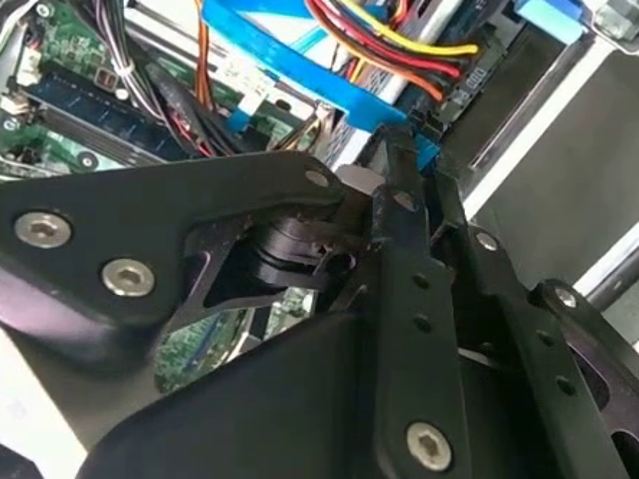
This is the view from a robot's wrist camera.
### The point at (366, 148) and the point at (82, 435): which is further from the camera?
the point at (366, 148)

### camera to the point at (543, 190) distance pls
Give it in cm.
about 25.0 cm

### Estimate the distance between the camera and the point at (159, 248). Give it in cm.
about 7.8 cm

